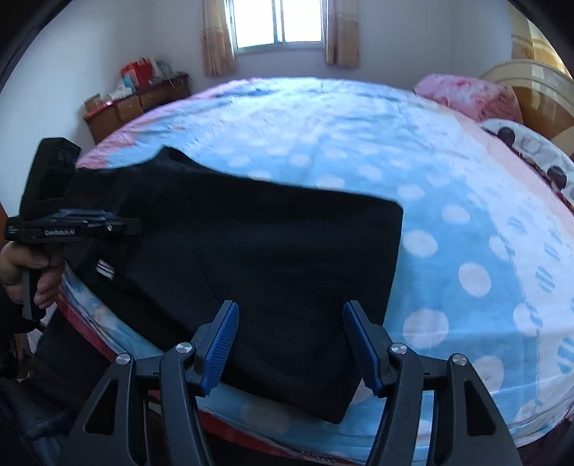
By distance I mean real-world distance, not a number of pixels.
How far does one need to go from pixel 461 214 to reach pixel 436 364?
17.1cm

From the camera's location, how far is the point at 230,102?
60.4 cm

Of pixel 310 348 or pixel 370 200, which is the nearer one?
pixel 310 348

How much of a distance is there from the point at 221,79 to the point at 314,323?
105.37 inches

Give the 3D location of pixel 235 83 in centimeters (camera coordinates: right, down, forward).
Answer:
(-33.6, -102.5, 107.6)

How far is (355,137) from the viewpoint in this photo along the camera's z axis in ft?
1.07

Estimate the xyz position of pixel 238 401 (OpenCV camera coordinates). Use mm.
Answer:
(-32, 98, 112)

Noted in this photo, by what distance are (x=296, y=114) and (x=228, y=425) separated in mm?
536

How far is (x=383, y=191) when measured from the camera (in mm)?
212

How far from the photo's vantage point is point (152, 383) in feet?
0.19

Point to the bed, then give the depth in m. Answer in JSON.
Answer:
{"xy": [359, 151], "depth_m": 0.286}

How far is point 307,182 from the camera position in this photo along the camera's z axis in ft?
0.76

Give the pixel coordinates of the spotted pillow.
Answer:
(531, 151)

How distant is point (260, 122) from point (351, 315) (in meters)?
0.45

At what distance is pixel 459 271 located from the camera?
128mm

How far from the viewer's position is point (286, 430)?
3.80 inches

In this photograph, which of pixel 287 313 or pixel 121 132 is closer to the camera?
pixel 287 313

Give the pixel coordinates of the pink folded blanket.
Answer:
(466, 96)

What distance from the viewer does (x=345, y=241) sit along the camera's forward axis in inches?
5.81

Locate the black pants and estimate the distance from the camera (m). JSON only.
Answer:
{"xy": [272, 272], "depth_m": 0.145}

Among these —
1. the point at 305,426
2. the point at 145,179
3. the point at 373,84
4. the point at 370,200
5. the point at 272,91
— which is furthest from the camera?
the point at 373,84
